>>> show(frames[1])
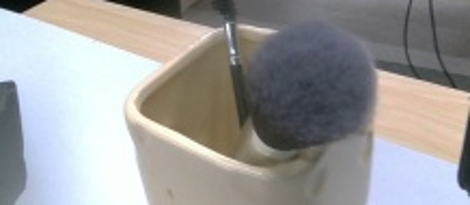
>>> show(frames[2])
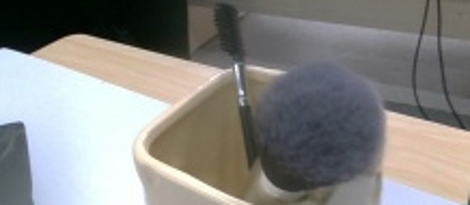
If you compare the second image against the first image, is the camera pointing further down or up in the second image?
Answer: Up
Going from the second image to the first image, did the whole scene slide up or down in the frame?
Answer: Up
